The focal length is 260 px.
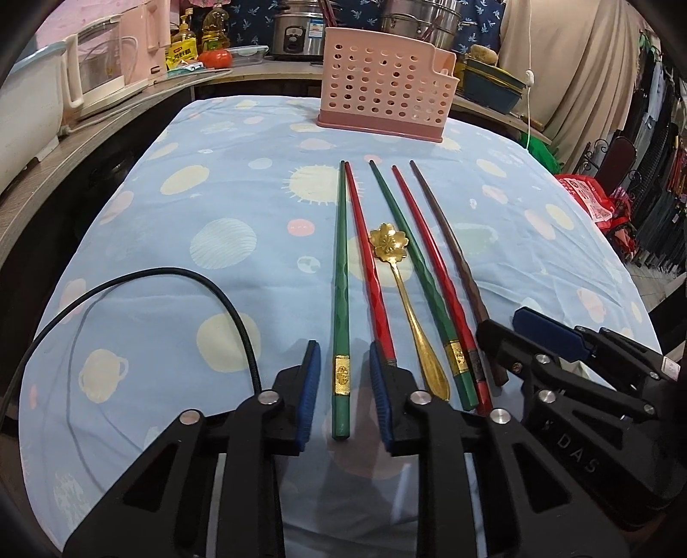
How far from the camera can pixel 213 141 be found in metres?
0.269

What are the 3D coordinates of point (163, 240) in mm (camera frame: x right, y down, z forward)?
(-132, -28, 160)

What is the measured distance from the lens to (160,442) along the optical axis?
1.99 inches

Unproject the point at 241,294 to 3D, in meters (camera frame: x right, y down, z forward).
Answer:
(-0.058, 0.009, 0.142)

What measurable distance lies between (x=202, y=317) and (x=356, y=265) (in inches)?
3.83

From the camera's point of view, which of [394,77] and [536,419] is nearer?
[536,419]

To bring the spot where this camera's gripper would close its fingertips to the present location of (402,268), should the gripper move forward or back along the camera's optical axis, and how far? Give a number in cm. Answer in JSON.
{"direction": "forward", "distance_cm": 3.8}

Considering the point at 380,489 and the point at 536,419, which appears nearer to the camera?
the point at 536,419

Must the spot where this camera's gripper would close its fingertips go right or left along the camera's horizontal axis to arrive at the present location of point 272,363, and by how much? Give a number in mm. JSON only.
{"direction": "left", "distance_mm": 34}

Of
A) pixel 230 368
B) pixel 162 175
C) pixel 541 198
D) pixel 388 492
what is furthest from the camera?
pixel 541 198

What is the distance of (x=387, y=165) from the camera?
0.846 feet

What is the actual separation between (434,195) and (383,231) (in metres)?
0.094

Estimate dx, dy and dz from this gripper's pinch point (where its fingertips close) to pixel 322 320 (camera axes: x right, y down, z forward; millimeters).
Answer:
(-11, -13, 8)

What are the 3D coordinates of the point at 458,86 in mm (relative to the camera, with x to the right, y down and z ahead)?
(410, -688, 696)

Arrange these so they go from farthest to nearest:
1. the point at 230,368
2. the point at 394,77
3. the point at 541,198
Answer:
1. the point at 541,198
2. the point at 394,77
3. the point at 230,368

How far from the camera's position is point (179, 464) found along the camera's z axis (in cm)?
4.4

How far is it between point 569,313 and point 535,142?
3.127 feet

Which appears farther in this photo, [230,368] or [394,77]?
[394,77]

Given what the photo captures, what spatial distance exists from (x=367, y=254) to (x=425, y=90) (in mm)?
269

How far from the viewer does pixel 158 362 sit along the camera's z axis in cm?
10.8

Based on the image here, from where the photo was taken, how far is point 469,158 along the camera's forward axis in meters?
0.312

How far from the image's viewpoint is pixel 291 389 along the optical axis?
8.3 centimetres

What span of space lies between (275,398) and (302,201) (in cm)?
15.9

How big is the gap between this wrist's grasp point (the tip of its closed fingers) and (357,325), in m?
0.015

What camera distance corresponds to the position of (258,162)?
0.236 m

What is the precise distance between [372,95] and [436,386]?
0.332 meters

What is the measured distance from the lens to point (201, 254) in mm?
156
